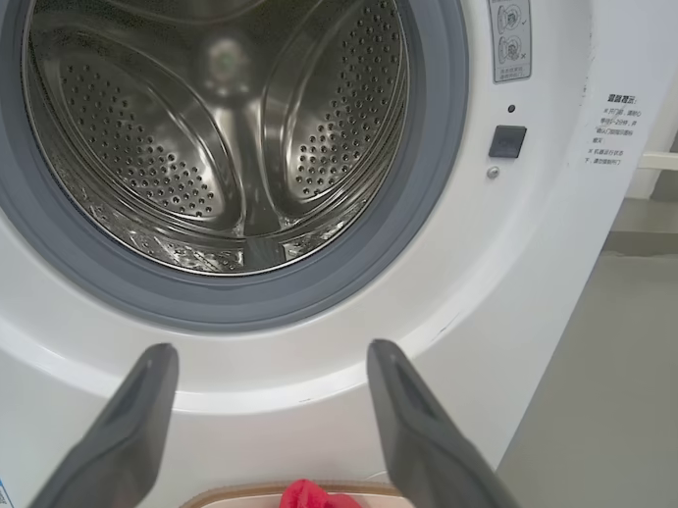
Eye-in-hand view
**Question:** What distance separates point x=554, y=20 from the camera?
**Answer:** about 33.7 centimetres

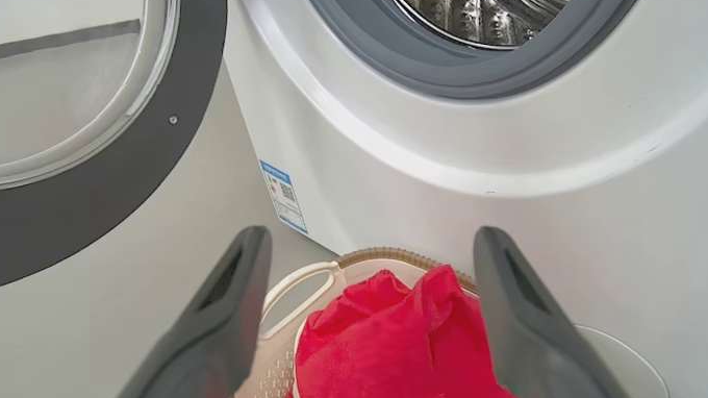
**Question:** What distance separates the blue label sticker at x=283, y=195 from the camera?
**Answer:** about 76.0 centimetres

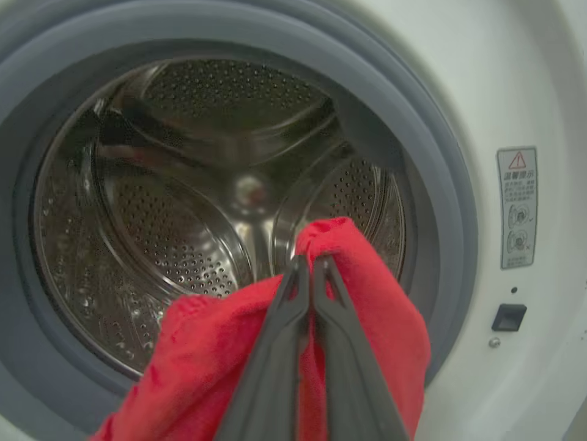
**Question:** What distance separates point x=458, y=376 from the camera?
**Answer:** about 21.3 centimetres

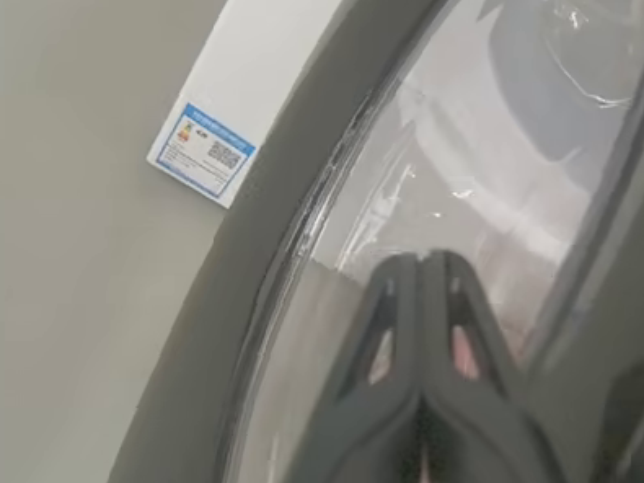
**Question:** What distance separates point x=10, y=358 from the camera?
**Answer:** about 72.6 centimetres

